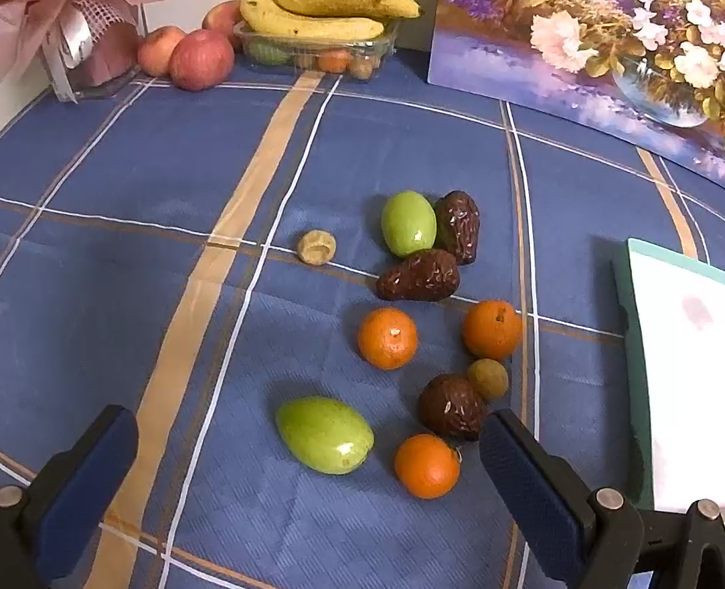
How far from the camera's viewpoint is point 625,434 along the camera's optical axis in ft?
0.782

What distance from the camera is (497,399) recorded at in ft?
0.778

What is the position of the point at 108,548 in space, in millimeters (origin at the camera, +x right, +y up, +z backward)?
(-139, -149, -169)

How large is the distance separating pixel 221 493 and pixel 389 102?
0.394 metres

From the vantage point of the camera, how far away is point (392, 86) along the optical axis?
1.411 ft

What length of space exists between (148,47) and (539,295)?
50.7cm

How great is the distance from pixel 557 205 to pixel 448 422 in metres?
0.239

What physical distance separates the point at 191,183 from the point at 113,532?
0.279 metres

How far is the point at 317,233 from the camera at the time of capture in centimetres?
28.2

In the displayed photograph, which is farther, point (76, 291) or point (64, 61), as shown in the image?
point (64, 61)

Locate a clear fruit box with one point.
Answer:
[318, 49]

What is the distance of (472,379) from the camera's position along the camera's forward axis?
23.7cm

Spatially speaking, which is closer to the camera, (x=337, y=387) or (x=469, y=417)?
(x=469, y=417)

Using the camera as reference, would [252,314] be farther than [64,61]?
No

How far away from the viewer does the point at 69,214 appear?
11.66 inches

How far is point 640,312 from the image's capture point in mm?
292

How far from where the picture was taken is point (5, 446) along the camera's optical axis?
0.607 ft

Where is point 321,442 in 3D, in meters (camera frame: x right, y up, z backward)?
(-0.019, -0.075, -0.197)
